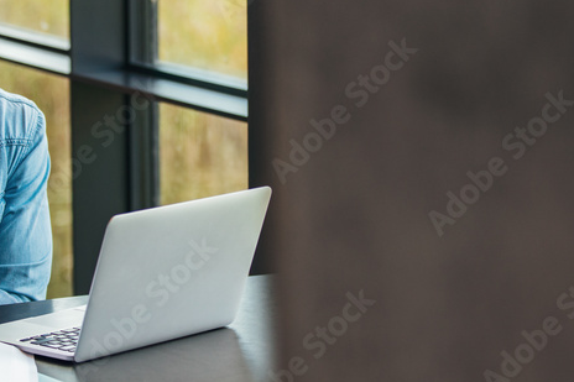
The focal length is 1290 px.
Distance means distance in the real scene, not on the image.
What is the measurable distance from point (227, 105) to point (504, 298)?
8.33 ft

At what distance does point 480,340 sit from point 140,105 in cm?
297

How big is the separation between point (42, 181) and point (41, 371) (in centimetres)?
61

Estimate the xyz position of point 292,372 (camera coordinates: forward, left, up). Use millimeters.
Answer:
(392, -2, -55)

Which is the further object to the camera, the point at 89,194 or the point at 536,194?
the point at 89,194

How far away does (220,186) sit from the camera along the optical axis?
3044 mm

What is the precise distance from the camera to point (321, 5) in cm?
37

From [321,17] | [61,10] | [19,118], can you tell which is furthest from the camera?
[61,10]

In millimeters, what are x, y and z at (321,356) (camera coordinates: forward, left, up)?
(391, -10, -50)

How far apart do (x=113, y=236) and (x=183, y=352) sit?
239 mm

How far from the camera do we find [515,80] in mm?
385

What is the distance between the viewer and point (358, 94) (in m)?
0.38

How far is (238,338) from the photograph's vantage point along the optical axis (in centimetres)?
174

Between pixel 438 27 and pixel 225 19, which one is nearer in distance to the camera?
pixel 438 27

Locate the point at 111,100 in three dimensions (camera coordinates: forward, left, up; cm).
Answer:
(338, 46, 24)

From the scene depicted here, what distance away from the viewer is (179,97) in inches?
120

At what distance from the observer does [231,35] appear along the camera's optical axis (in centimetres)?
299

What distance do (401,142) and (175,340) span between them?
4.47ft

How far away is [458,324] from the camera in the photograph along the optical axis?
398 millimetres

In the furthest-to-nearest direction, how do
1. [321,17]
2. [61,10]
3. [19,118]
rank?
[61,10] > [19,118] > [321,17]

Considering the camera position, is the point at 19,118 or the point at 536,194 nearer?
the point at 536,194

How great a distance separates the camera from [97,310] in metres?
1.58
